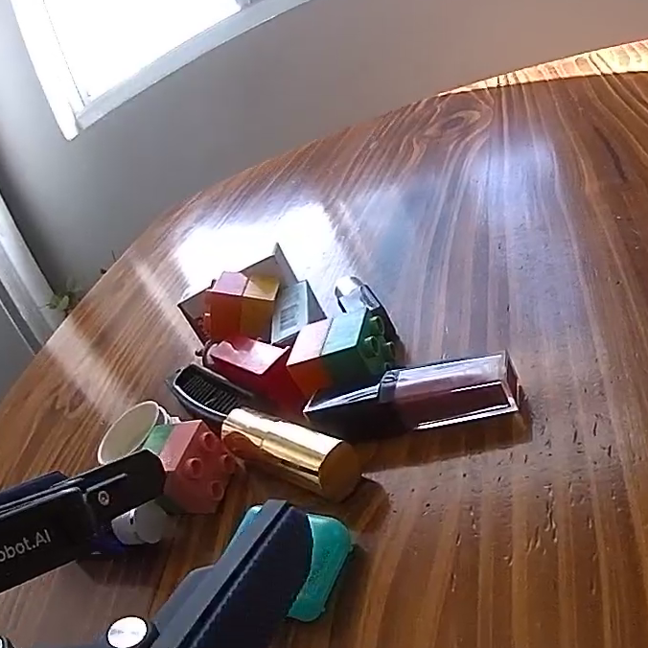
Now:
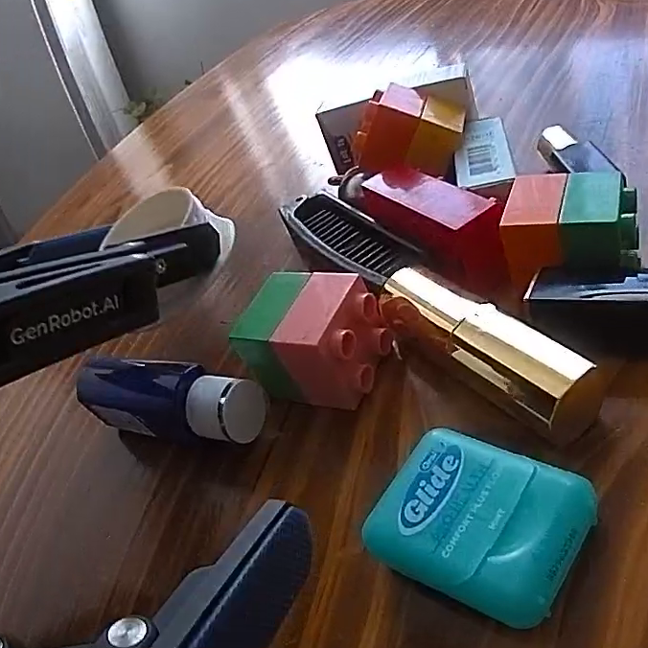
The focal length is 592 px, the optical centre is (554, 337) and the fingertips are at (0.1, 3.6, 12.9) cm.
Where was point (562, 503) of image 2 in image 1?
[319, 535]
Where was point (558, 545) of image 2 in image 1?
[325, 565]
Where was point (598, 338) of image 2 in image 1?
[356, 429]
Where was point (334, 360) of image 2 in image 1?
[189, 480]
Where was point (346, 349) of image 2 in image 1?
[196, 471]
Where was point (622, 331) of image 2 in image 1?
[368, 420]
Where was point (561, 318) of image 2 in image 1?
[330, 420]
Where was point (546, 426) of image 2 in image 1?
[325, 492]
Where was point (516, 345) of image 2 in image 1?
[298, 444]
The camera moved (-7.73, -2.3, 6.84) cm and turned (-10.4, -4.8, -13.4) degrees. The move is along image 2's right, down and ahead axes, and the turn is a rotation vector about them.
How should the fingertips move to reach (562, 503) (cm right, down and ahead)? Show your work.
In image 1: (319, 535)
Lens distortion: too large to triangulate
Estimated depth ≈ 13.1 cm
Right of the camera = (x - centre x) * depth / focal length = (562 - 554) * 13.1 / 592 = 0.2 cm
Down from the camera = (y - centre y) * depth / focal length = (503 - 337) * 13.1 / 592 = 3.7 cm
From the fingertips = (right, down, depth) - fingertips = (0.2, 3.7, 13.1) - (0.1, 3.6, 12.9) = (0.1, 0.1, 0.2) cm
Would closing now pinch that exact spot? yes
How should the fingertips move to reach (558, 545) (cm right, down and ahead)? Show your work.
In image 1: (325, 565)
Lens distortion: too large to triangulate
Estimated depth ≈ 12.6 cm
Right of the camera ≈ 0.1 cm
Down from the camera ≈ 4.6 cm
From the fingertips = (right, down, depth) - fingertips = (0.1, 4.6, 12.6) - (0.1, 3.6, 12.9) = (0.0, 1.0, -0.3) cm
Would closing now pinch that exact spot? yes
